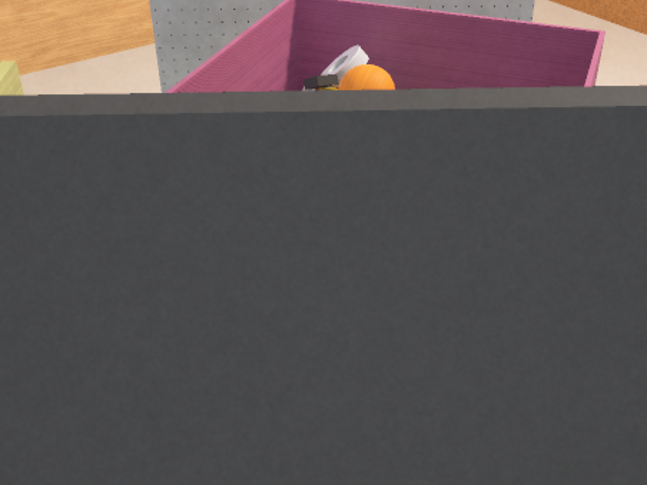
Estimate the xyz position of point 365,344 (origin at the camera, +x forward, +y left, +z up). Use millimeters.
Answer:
(404, -21, -50)

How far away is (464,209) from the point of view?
1.181 ft

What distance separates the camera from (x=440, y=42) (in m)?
1.030

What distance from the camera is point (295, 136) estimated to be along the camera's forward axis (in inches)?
13.29

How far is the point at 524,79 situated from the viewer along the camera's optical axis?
1.016 m

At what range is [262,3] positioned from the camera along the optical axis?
4.585ft

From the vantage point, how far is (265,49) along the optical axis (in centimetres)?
101.3

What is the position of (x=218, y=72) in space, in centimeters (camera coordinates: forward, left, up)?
(90.7, 11.7, 18.9)

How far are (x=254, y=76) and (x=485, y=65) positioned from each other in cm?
29.2

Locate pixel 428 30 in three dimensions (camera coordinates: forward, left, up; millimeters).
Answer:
(1027, -133, 269)

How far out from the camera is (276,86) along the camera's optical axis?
1070 millimetres

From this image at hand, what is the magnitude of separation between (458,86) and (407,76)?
0.070 metres

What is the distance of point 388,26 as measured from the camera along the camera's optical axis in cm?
104.4

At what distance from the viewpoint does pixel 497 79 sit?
1.029 metres

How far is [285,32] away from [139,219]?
0.750 m
